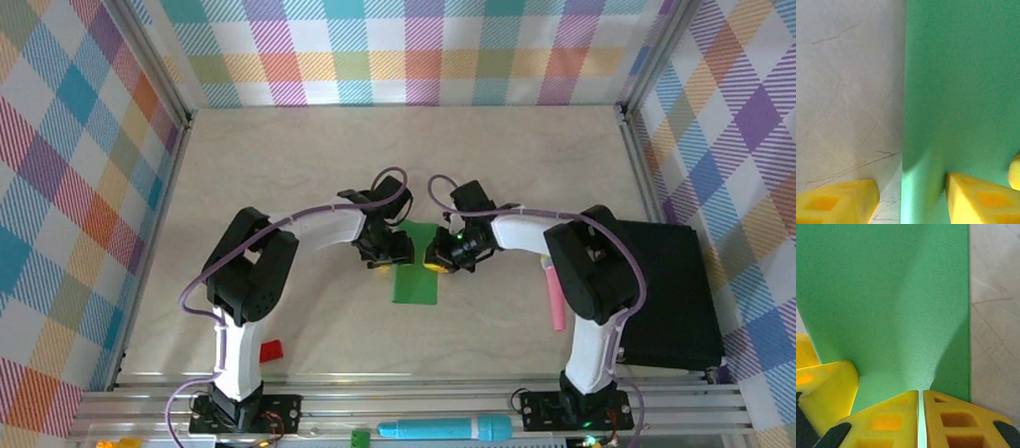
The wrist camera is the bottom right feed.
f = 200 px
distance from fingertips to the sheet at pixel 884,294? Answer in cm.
5.1 cm

